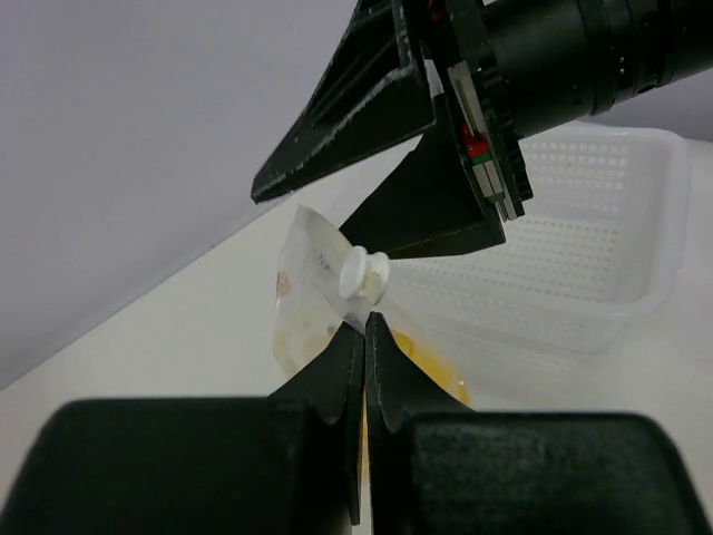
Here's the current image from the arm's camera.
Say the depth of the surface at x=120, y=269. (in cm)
~63.8 centimetres
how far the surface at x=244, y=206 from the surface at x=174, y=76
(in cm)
~22.2 centimetres
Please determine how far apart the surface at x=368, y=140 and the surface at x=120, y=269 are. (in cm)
~60.5 centimetres
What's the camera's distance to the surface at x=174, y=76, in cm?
~58.3 centimetres
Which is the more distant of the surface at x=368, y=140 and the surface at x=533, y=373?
the surface at x=533, y=373
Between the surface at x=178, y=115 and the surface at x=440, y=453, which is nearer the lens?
the surface at x=440, y=453
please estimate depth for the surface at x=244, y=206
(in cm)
~73.0 centimetres
